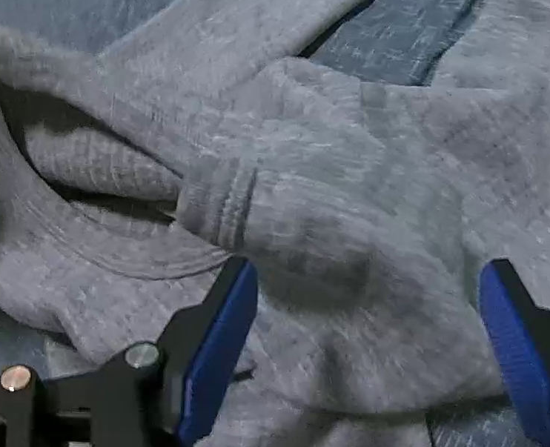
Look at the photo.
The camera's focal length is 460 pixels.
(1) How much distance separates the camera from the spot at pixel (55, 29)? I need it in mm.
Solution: 444 millimetres or so.
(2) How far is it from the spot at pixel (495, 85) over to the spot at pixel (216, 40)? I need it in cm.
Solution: The distance is about 23.0 centimetres.
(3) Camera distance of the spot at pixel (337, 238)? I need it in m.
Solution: Somewhere near 0.152 metres.
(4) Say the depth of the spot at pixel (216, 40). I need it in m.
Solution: That's 0.361 metres.
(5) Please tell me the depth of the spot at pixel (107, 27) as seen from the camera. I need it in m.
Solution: 0.418 metres from the camera.
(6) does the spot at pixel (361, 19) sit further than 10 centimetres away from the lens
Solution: yes
